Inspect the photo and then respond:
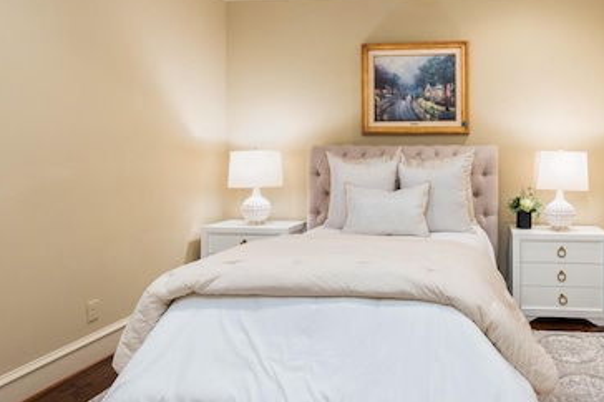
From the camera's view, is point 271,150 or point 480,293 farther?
point 271,150

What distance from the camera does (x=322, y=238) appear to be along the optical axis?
110 inches

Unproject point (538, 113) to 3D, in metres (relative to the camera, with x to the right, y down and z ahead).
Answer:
(1.92, -0.70, 3.63)

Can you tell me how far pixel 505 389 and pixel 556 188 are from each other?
218 centimetres

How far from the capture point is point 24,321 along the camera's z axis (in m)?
2.72

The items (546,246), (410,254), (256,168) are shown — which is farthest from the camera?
(256,168)

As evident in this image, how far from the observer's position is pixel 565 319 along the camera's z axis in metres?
3.39

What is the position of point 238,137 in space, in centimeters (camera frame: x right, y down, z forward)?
(-54, -59, 446)

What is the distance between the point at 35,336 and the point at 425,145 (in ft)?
9.36

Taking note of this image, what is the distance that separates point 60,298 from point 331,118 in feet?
7.62

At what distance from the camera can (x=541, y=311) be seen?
10.9ft

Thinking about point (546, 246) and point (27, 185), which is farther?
point (546, 246)

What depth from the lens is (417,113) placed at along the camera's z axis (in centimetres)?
392

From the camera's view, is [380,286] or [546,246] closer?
[380,286]

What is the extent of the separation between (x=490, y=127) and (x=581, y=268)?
129 centimetres

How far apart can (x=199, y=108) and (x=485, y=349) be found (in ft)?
10.1

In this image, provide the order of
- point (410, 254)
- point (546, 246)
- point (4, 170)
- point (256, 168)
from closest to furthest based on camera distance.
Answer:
point (410, 254)
point (4, 170)
point (546, 246)
point (256, 168)

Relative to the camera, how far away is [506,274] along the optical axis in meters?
3.78

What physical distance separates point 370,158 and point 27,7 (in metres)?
2.33

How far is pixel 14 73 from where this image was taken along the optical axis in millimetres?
2562

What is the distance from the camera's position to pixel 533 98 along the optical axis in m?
3.62

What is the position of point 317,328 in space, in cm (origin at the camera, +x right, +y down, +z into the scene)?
(7, 46, 184)

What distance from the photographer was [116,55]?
318cm
